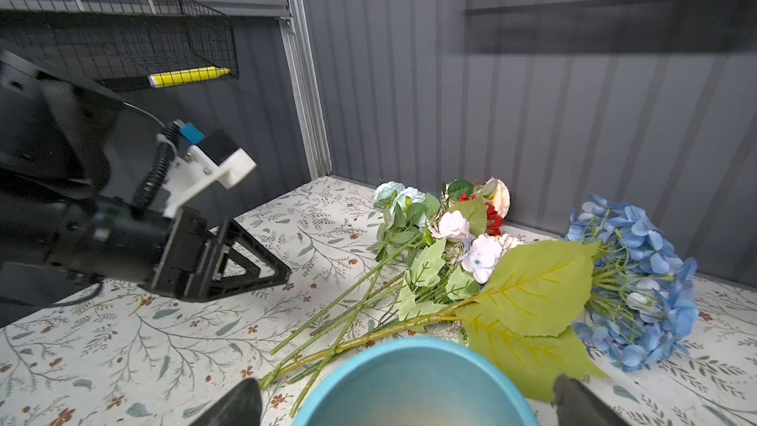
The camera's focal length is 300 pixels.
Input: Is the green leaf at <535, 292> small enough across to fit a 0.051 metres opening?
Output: no
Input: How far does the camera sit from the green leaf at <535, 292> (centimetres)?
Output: 30.6 centimetres
